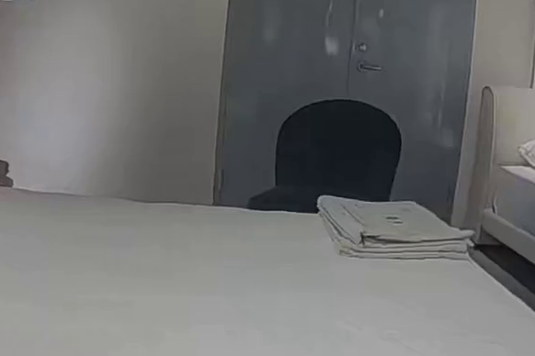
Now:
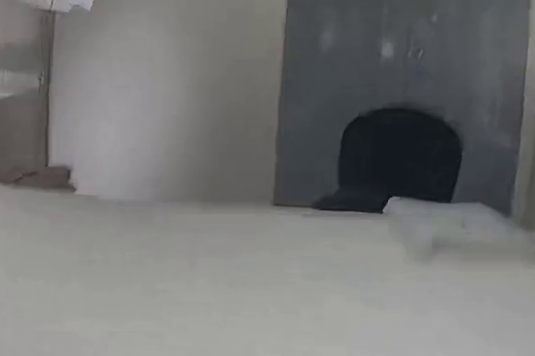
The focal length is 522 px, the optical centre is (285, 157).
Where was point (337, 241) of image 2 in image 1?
[267, 235]
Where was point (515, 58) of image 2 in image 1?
[459, 53]
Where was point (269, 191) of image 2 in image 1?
[210, 187]
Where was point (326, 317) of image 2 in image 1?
[247, 312]
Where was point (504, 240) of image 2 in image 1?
[436, 236]
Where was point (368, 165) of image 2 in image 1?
[310, 162]
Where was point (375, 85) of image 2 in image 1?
[317, 80]
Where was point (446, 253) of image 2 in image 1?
[377, 247]
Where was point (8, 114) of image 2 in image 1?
out of view
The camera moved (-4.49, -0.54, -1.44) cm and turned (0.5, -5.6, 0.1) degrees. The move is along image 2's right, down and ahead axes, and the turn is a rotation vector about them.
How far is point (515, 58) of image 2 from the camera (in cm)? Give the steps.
Match in image 1: (459, 53)
Lens distortion: too large to triangulate
Depth ≈ 286.7 cm
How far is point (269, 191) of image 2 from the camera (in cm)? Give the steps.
Match in image 1: (210, 187)
Lens distortion: small
Without the rotation = (210, 187) rotated by (-0.5, 5.6, -0.1) degrees = (262, 191)
Parallax in x = 262 - 269 = -7 px, too small to triangulate
Depth ≈ 299.8 cm
